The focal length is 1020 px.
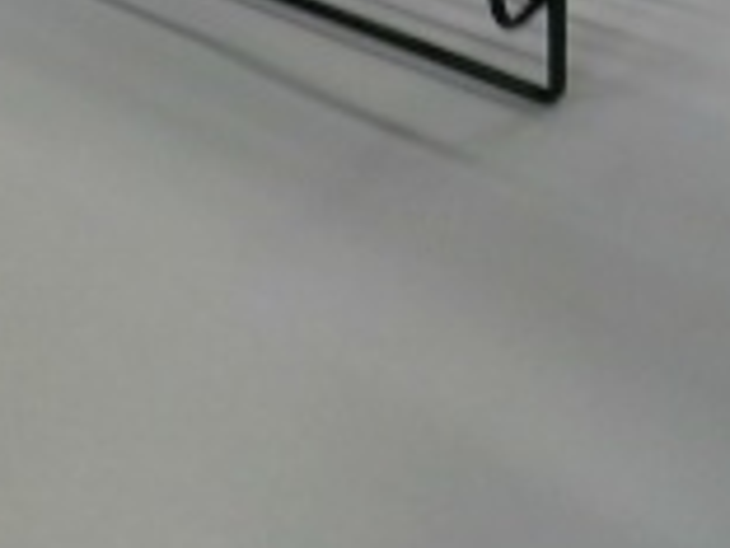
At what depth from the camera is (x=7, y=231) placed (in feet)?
0.818

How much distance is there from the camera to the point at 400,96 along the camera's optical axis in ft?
0.856

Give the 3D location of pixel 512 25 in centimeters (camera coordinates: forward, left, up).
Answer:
(26.3, -3.8, 6.4)

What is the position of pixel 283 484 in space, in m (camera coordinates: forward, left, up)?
(0.195, 0.016, -0.040)

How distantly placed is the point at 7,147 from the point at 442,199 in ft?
0.396

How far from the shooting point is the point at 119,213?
24.8 cm

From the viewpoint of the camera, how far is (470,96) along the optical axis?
25.7 centimetres

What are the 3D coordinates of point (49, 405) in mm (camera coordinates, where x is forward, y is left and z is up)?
(214, 67, -28)

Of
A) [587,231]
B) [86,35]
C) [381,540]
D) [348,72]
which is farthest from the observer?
[86,35]

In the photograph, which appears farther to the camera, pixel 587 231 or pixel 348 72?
pixel 348 72

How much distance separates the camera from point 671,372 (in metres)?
0.200

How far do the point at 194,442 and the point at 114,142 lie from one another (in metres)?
0.097

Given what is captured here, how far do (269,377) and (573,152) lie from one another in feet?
0.294

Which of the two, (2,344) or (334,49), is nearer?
(2,344)

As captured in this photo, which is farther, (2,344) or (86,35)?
(86,35)

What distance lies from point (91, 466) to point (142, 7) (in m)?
0.156

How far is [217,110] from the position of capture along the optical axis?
26.7 centimetres

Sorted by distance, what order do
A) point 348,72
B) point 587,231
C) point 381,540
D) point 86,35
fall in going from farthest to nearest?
point 86,35 → point 348,72 → point 587,231 → point 381,540

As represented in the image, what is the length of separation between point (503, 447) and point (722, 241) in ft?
0.221

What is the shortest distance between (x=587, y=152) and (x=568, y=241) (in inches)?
1.09

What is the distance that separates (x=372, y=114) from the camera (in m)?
0.258

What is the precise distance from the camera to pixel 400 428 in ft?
0.655

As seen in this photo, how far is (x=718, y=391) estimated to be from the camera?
196mm
